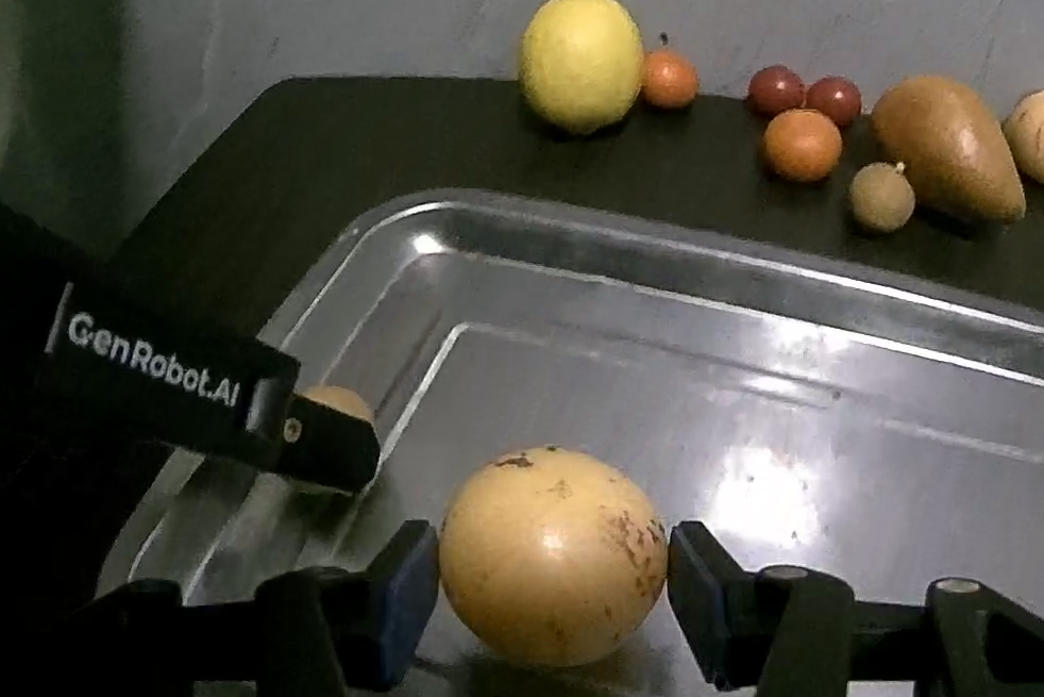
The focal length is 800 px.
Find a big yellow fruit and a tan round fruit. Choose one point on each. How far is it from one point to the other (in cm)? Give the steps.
Big yellow fruit: at (583, 53), depth ≈ 29.9 cm
Tan round fruit: at (553, 548), depth ≈ 13.2 cm
Difference in the image plane ≈ 15.2 cm
Depth difference = 29.9 − 13.2 = 16.7 cm
Total distance = √(difference in the image plane² + depth difference²) = √(15.2² + 16.7²) = 22.6 cm
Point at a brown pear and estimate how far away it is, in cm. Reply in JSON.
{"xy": [937, 126], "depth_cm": 25.5}
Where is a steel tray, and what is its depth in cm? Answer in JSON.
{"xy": [890, 433], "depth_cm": 21.9}
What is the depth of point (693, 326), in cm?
25.2
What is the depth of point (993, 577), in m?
0.184
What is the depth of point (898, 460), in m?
0.213
